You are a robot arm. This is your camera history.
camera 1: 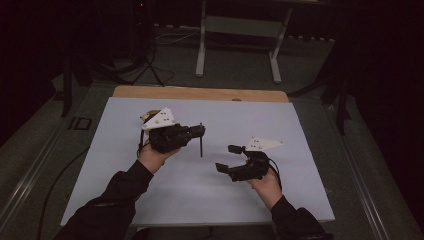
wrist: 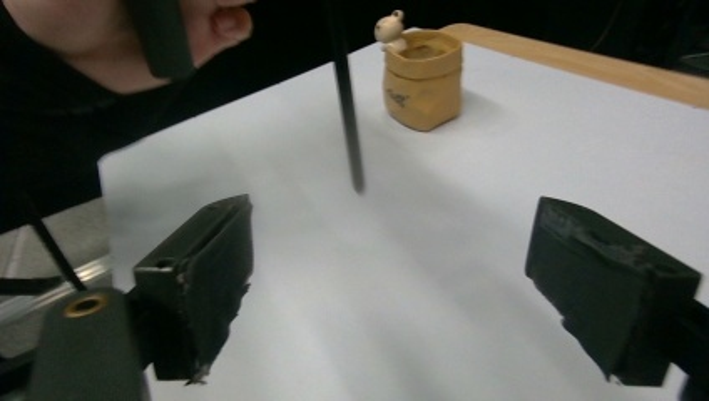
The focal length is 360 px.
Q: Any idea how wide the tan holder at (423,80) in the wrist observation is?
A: 2.9 in.
